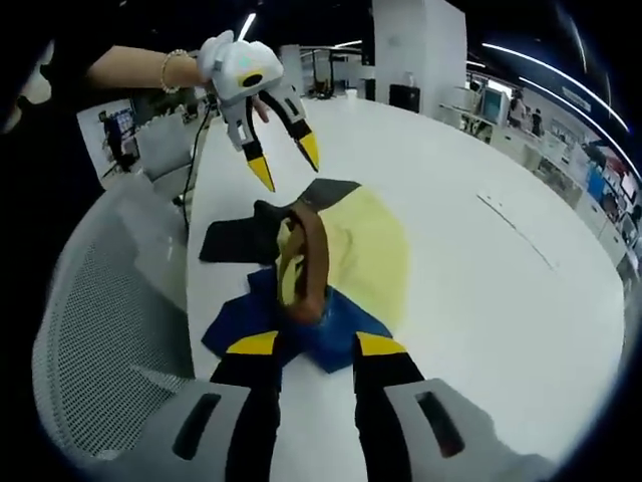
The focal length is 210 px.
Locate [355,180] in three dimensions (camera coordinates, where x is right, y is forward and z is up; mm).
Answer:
(78, 413, 125)

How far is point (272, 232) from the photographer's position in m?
0.290

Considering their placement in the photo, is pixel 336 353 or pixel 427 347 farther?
pixel 427 347

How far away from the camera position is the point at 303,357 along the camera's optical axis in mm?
181

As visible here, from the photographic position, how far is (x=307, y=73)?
4.861 m

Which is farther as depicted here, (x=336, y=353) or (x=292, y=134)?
(x=292, y=134)

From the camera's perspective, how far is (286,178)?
43.4 centimetres

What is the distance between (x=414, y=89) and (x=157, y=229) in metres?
2.865

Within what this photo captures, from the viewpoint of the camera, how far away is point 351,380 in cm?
16.3

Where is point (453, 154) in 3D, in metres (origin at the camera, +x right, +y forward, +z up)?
(0.440, 0.536, 0.282)

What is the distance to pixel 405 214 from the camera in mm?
327

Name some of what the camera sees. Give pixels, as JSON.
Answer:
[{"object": "beaded bracelet", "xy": [168, 70]}]

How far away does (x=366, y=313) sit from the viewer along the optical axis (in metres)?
0.173

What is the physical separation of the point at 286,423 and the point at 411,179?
1.531 ft

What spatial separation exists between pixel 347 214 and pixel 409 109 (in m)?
2.723

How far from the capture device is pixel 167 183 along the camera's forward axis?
136.5 cm

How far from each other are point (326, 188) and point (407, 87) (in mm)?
2683

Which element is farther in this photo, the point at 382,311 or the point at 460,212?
the point at 460,212
